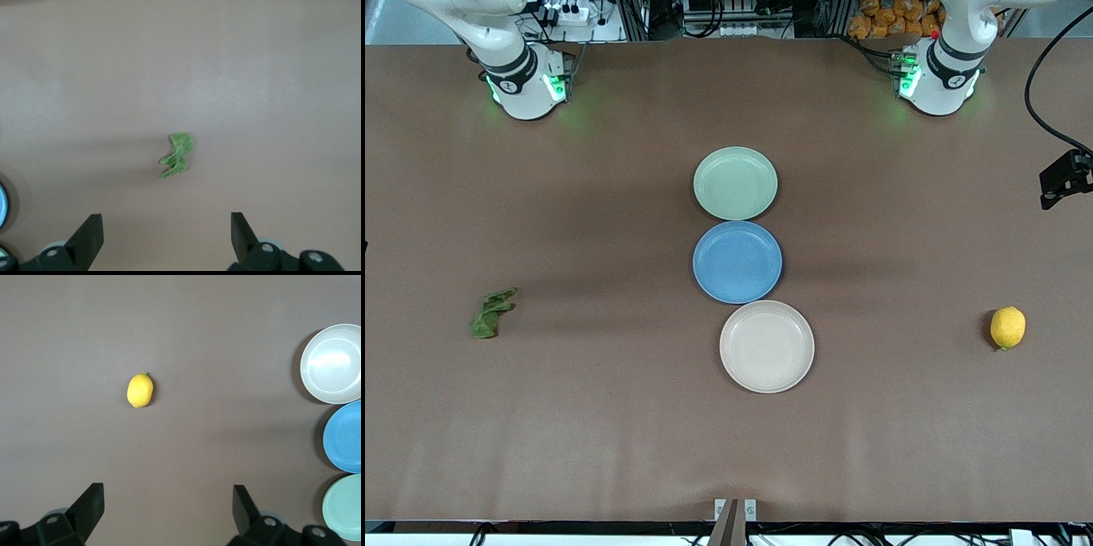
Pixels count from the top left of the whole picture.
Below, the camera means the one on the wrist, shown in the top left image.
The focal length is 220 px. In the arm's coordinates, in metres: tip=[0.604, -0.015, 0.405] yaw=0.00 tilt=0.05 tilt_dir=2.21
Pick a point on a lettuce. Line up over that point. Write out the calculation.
Lettuce: pixel (177, 155)
Spot straight below the gripper: (180, 147)
Gap right in the picture ~ -0.008 m
Gap up in the picture ~ -0.020 m
Picture right, in the arm's axes = (cos(yaw), sin(yaw)) = (cos(0.00), sin(0.00)) = (1.000, 0.000)
Picture up, in the arm's axes = (-sin(yaw), cos(yaw)) = (0.000, 1.000)
Move = gap right * picture right + gap up * picture up = -0.008 * (1.000, 0.000) + (-0.020) * (0.000, 1.000) = (-0.008, -0.020) m
Goal = tip + move = (0.604, -0.015) + (-0.008, -0.020) = (0.596, -0.035) m
Length of the move = sqrt((-0.008)**2 + (-0.020)**2) = 0.022 m
Lined up already (within 0.02 m)? 0.022 >= 0.02, so no
